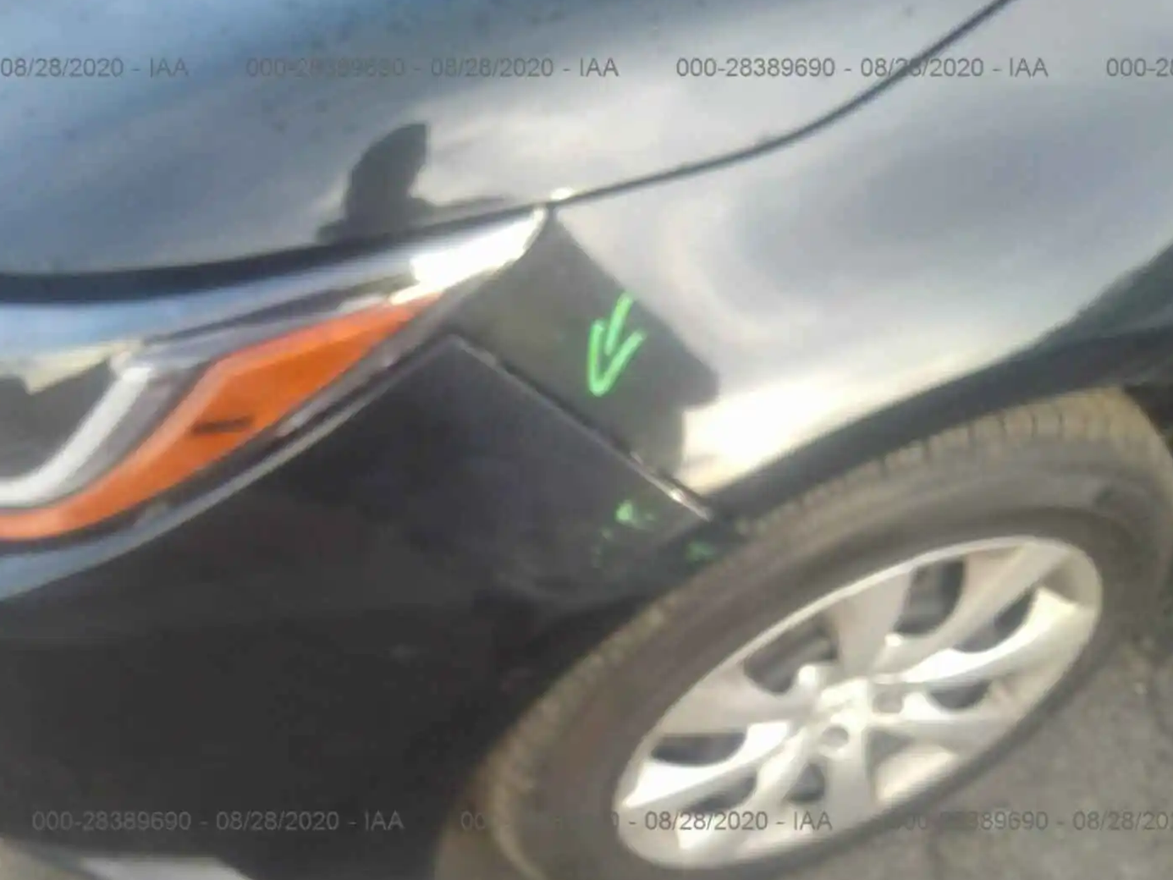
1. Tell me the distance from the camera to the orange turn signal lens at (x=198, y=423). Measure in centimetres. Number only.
145
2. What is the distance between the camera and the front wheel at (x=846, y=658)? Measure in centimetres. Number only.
173
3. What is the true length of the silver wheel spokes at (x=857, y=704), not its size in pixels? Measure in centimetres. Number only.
46
